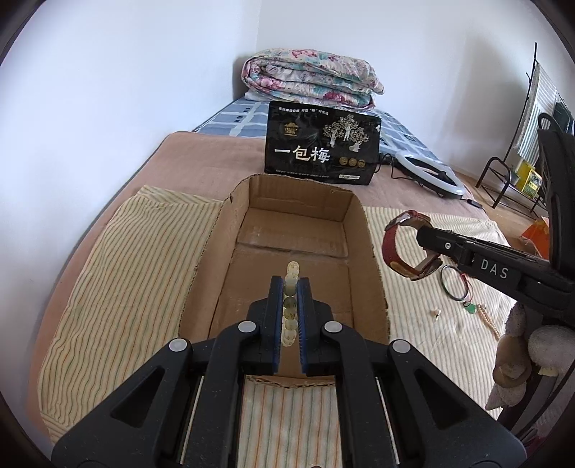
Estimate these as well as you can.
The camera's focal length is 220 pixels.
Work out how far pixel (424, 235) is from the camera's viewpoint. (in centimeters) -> 16.5 centimeters
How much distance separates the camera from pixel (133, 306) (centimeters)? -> 20.2 centimeters
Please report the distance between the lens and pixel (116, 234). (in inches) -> 10.5 inches
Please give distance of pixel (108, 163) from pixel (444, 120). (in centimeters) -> 213.9 centimeters
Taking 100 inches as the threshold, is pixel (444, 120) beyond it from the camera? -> no
